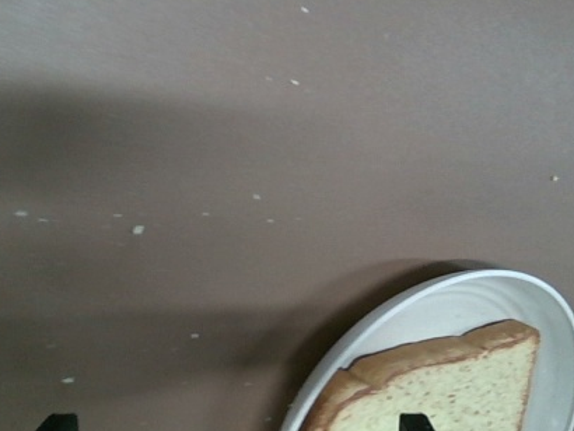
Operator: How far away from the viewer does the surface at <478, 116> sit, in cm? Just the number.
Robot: 26.0
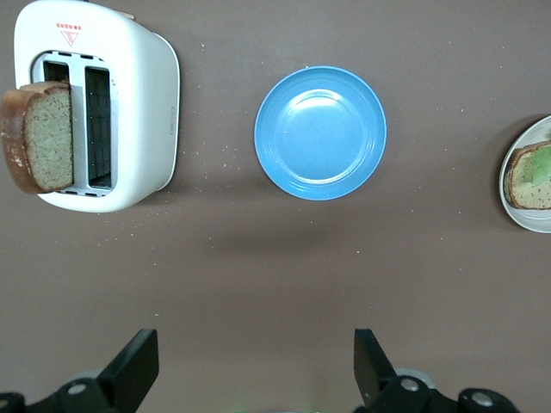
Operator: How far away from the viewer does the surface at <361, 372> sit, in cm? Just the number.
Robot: 13.7
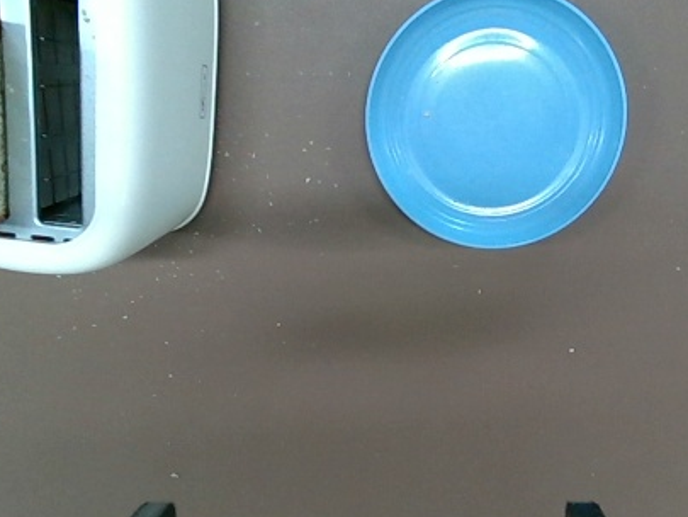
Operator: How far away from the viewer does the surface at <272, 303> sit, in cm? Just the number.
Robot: 57.0
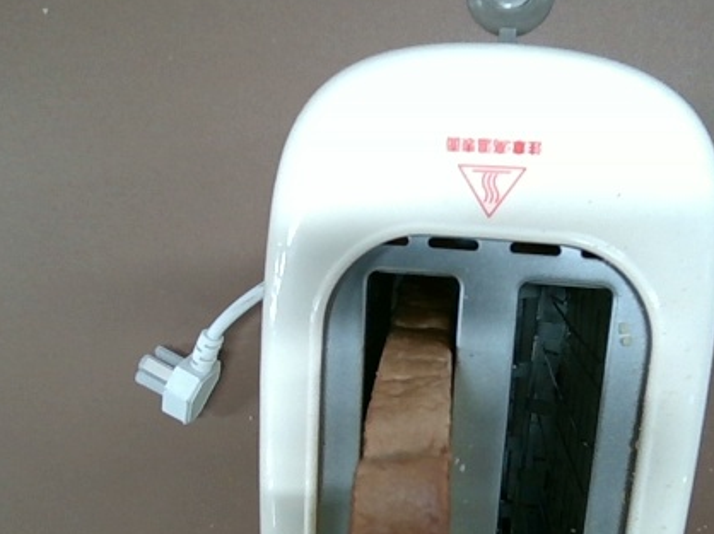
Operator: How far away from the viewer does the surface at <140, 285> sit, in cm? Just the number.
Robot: 36.3
